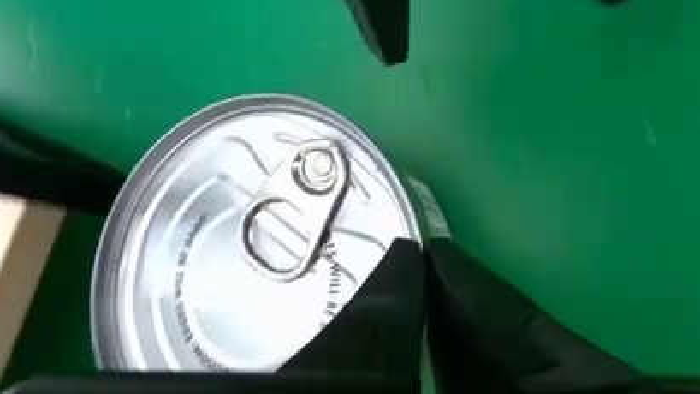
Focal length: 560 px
farther of the surface at column 137, row 64 and the surface at column 444, row 196: surface at column 137, row 64
the surface at column 675, row 119 depth (from camera) (metres): 0.118
measured depth of the surface at column 466, row 293 (metres): 0.080
